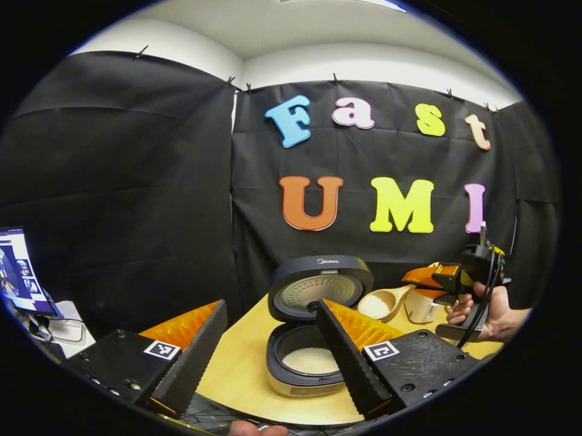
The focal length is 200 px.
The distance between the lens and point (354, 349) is 0.074 m.
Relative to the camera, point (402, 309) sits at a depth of 0.619 m.
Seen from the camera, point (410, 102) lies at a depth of 0.706 m.
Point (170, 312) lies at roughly 0.661 m from the camera.
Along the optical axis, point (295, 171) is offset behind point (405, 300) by 0.312 m.
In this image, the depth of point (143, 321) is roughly 0.531 m.
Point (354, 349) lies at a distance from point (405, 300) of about 0.808 m.
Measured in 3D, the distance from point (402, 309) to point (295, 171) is 0.892 m.
